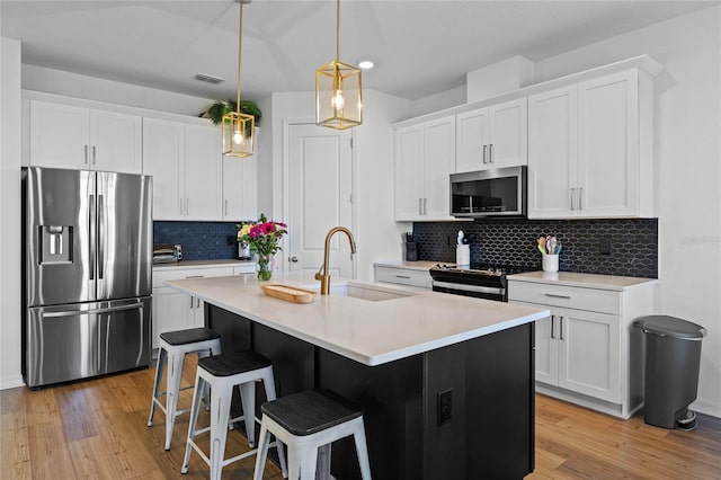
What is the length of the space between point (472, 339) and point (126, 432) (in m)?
2.25

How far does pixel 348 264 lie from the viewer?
4715 mm

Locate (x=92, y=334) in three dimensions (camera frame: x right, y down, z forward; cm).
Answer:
(-222, 78, 373)

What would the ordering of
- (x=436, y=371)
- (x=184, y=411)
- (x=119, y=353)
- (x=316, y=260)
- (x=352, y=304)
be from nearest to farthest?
1. (x=436, y=371)
2. (x=352, y=304)
3. (x=184, y=411)
4. (x=119, y=353)
5. (x=316, y=260)

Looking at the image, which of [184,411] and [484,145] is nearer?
[184,411]

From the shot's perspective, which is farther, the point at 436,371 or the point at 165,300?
the point at 165,300

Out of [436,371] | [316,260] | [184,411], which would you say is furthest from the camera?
[316,260]

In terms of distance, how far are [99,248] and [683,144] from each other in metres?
4.51

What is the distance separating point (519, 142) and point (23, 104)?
4.11 metres

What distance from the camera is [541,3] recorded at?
2.94 metres

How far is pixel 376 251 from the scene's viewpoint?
4.82m

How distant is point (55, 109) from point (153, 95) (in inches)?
41.8

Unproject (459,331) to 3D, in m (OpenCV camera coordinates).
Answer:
(0.35, 0.33, 1.62)

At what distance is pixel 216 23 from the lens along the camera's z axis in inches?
128

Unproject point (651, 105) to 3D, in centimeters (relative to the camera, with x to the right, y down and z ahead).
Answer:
(206, -95, 319)

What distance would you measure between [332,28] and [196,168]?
2216mm

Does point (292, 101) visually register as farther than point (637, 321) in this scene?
Yes

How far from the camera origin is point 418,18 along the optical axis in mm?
3166

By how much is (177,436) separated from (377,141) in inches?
131

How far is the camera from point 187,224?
16.2 ft

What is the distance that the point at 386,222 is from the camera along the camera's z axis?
493 centimetres

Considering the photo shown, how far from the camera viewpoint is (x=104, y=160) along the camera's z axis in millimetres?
4156

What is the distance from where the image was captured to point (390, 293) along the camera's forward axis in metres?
2.64
